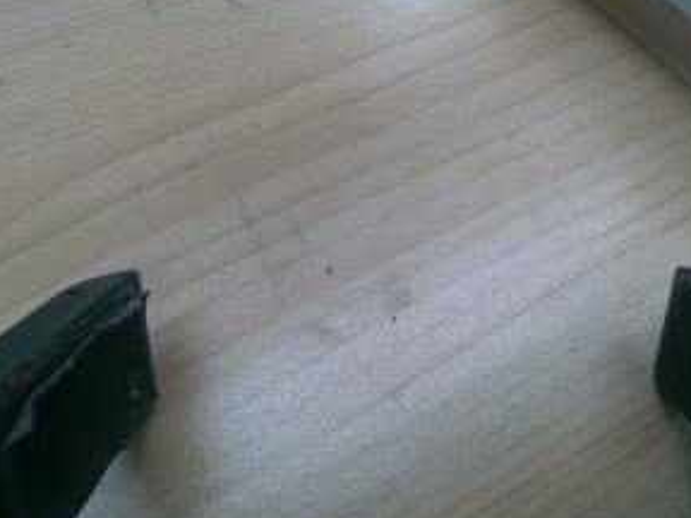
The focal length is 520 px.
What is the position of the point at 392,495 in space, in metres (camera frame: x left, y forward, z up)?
(-0.008, 0.089, -0.041)

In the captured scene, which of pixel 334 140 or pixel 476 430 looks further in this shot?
pixel 334 140

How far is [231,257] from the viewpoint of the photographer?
0.358ft

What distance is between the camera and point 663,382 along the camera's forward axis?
9.4cm

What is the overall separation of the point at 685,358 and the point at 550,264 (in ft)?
0.108

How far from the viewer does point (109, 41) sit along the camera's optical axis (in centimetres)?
13.7

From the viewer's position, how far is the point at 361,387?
0.097 meters

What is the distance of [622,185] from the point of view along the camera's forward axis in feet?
0.378

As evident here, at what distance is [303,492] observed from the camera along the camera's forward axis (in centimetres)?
9.0

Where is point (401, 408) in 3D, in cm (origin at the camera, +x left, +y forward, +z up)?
(-1.0, 9.5, -2.7)

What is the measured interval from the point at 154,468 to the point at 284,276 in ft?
0.139

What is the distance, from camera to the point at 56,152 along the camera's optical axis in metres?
0.122

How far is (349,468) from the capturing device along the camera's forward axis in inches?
3.58

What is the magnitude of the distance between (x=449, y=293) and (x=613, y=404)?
0.036 m

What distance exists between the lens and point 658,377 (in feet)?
0.313

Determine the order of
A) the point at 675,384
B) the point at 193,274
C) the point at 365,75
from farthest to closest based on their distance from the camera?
the point at 365,75, the point at 193,274, the point at 675,384

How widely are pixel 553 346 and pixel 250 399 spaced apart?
0.058 m

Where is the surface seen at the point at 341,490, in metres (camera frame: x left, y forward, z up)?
(0.001, 0.090, -0.040)

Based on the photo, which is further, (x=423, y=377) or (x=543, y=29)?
(x=543, y=29)

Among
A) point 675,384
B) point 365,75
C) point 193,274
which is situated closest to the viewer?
point 675,384

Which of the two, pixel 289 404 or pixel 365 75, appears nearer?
pixel 289 404
